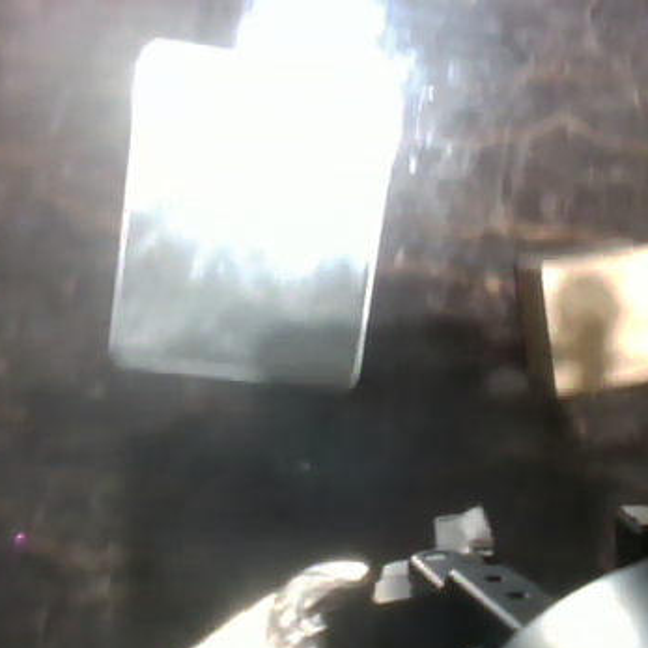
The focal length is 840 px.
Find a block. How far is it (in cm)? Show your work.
Pixel: (591, 290)
Opposite edges: (586, 251), (602, 389)
Apparent size = sqrt((602 - 586)^2 + (389 - 251)^2) = 139 px
Actual size: about 5.5 cm
Distance from the camera = focal length * actual size / apparent size = 840 * 5.5 / 139 = 33.2 cm
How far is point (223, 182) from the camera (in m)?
0.35
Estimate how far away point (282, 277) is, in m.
0.36
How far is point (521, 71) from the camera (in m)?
0.37
